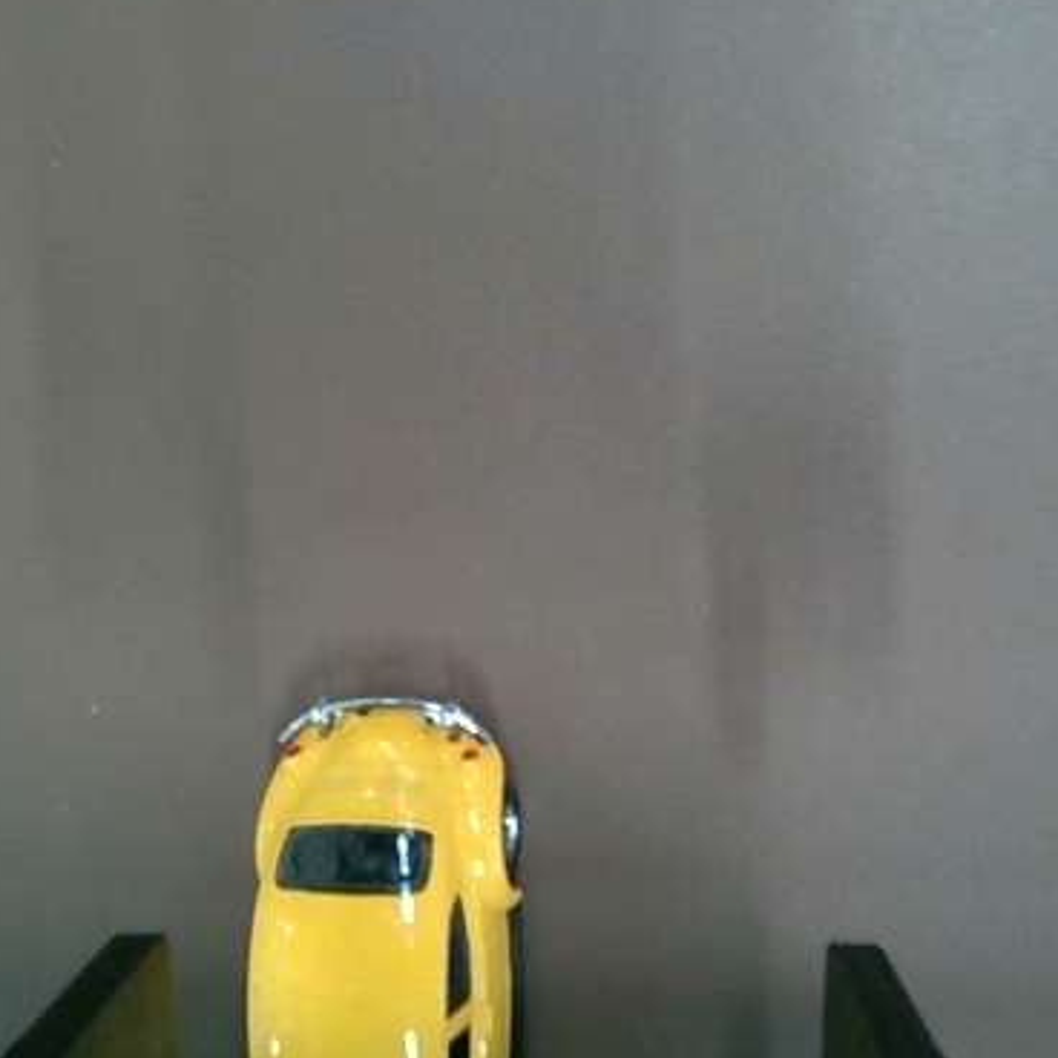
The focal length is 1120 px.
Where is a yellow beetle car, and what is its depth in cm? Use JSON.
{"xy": [386, 1045], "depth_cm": 17.9}
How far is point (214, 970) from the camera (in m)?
0.222
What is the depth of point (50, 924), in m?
0.226
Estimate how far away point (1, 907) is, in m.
0.227
